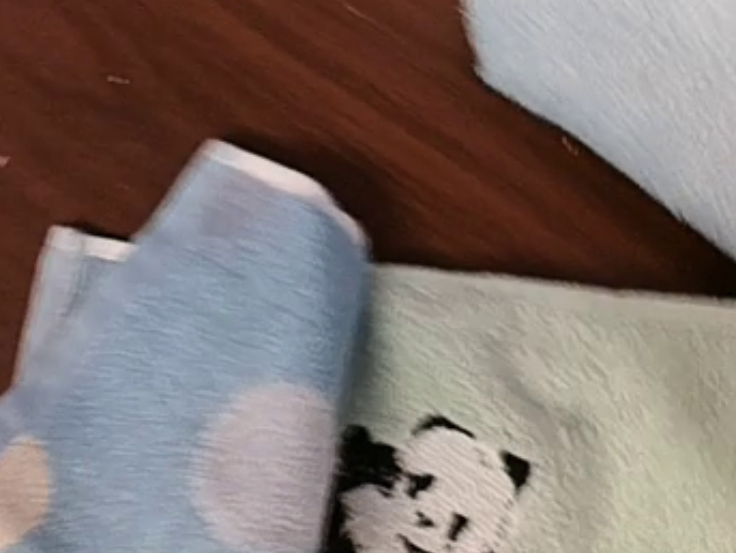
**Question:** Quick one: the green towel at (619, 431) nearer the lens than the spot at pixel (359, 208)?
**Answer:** yes

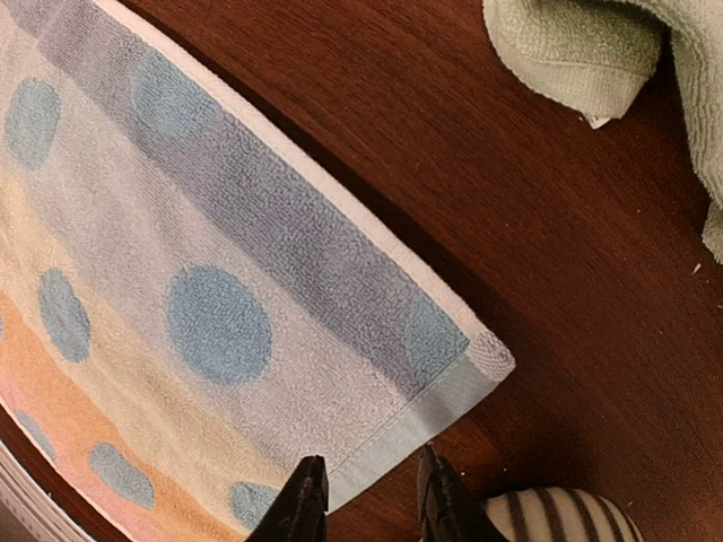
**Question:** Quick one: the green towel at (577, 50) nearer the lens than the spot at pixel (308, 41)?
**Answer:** yes

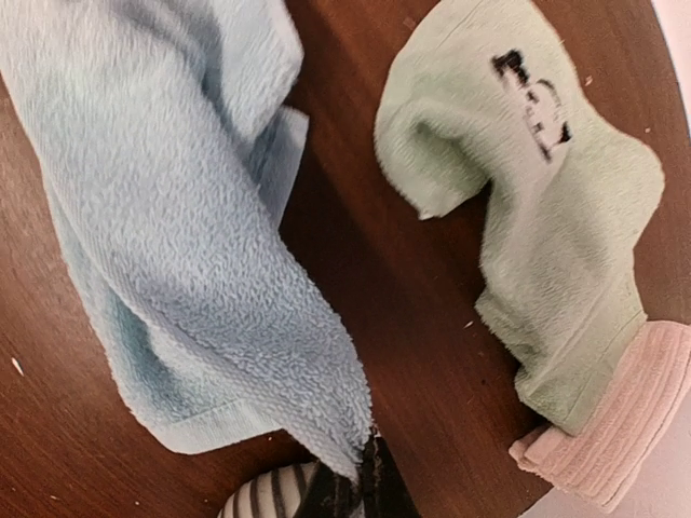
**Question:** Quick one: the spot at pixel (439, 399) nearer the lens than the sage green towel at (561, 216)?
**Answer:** no

